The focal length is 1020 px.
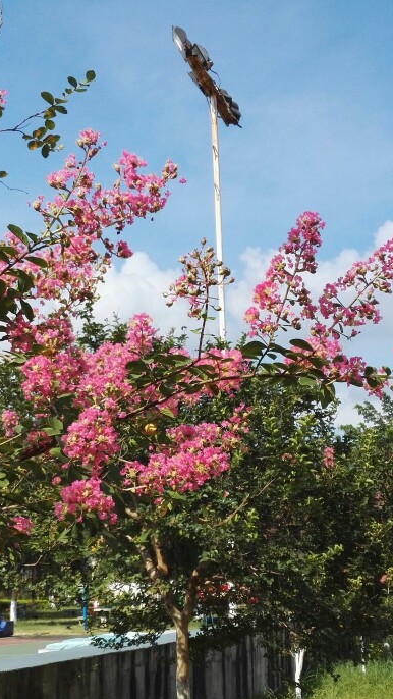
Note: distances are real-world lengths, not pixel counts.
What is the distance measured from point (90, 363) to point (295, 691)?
873 cm

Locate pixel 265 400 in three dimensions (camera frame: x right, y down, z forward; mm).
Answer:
(502, 379, 7470)

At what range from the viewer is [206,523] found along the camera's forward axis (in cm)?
674

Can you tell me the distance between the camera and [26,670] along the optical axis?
7224 mm

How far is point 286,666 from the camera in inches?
614

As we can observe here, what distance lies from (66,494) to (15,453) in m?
0.25

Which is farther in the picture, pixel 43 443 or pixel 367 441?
pixel 367 441

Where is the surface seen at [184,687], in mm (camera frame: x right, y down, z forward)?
(-88, 2554, 7613)

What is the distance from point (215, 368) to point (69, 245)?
0.87 m

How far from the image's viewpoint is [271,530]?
23.8ft

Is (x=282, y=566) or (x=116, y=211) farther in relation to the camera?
(x=282, y=566)

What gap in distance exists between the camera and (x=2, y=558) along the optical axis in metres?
6.29

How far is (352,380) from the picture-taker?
394 centimetres

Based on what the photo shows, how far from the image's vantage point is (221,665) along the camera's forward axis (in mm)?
12032

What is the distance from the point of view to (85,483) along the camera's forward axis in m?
3.45

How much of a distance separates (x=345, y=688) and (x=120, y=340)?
926cm

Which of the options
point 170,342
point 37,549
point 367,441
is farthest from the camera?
point 367,441

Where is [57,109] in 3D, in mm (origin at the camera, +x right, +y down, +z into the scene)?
(-513, -881, 3813)

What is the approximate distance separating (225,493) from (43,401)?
3.61m

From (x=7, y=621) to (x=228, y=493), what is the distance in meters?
23.2

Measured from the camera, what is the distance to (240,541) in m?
6.84

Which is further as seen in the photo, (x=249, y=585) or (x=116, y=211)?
(x=249, y=585)

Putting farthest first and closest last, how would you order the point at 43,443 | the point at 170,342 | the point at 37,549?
1. the point at 170,342
2. the point at 37,549
3. the point at 43,443
